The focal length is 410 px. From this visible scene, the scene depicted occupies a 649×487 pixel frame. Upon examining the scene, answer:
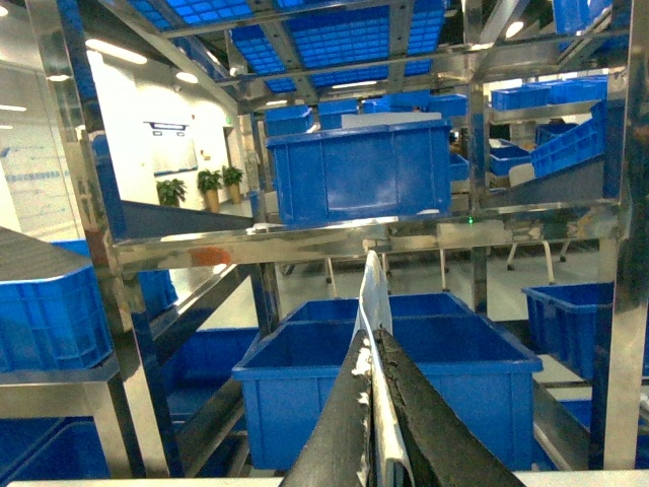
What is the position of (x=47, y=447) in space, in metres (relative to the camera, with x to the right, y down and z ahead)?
(-0.722, 0.497, 1.014)

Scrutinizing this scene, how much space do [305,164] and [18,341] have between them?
562 millimetres

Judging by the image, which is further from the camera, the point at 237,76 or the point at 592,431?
the point at 237,76

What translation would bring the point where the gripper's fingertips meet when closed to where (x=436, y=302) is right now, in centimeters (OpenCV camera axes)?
(29.3, 13.1, 110.4)

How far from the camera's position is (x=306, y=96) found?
1.091 metres

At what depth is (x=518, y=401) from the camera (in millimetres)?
595

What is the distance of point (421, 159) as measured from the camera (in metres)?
0.749

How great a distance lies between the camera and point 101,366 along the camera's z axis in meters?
0.637

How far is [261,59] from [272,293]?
0.698 m

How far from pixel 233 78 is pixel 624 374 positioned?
91.4 cm

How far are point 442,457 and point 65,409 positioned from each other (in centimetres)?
72.0

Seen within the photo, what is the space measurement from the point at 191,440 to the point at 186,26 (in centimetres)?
74.5

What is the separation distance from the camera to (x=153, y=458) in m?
0.607

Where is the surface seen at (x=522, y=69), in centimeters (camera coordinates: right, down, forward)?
(48.5, -46.8, 104.3)

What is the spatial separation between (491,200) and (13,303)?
100.3cm

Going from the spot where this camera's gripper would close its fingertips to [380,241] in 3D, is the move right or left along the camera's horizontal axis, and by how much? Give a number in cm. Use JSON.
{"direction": "right", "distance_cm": 4.7}

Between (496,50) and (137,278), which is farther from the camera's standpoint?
(496,50)

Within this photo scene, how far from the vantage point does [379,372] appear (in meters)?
0.084

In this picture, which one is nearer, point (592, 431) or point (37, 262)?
point (592, 431)

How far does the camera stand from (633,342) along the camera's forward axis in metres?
0.476

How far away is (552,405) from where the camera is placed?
28.38 inches

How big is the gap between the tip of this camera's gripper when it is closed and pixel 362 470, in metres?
0.042

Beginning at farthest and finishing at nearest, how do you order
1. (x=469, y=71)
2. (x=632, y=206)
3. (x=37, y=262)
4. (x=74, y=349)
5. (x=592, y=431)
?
1. (x=469, y=71)
2. (x=37, y=262)
3. (x=74, y=349)
4. (x=592, y=431)
5. (x=632, y=206)

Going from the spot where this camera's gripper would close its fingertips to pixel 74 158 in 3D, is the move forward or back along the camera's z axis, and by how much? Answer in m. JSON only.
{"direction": "forward", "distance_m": 0.401}

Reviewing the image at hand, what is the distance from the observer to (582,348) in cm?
93.3

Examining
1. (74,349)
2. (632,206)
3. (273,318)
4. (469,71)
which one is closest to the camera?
(632,206)

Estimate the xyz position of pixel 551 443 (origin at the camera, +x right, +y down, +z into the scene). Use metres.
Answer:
(0.387, 0.346, 0.721)
